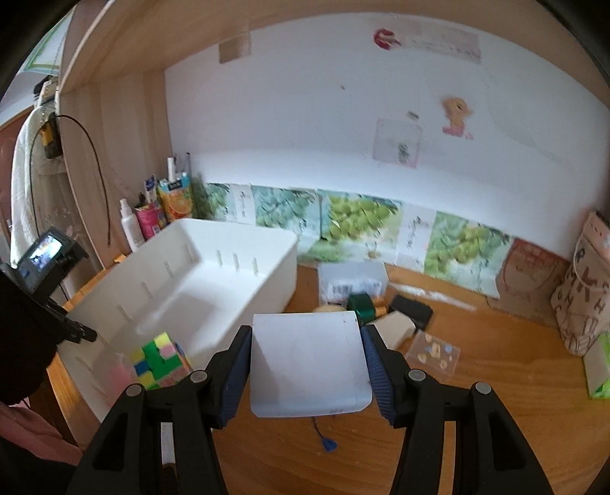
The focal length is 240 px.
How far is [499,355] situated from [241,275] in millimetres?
419

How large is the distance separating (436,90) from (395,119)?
0.087 metres

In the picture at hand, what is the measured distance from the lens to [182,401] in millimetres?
59

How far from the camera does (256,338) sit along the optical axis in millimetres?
109

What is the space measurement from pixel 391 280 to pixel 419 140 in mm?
230

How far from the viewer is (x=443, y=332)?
0.907 ft

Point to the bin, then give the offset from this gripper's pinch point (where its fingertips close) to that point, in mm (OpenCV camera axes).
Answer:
(229, 244), offset (-131, -76, 239)

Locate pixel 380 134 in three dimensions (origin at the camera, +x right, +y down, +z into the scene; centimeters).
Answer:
(11.3, -21.1, 31.5)

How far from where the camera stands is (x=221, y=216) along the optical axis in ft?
1.845

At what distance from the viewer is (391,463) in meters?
0.155

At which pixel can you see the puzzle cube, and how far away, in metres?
(160, 360), 0.190 metres

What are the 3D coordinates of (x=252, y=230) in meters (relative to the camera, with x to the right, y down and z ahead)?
(-0.083, -0.055, 0.337)

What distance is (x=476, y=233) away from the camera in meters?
0.323

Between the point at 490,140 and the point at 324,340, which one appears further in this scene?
the point at 490,140

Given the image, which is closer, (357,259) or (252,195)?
(357,259)

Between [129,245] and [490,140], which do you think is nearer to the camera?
[490,140]

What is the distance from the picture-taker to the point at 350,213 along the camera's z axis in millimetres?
418

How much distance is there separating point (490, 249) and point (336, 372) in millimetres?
391

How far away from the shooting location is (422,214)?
357 mm
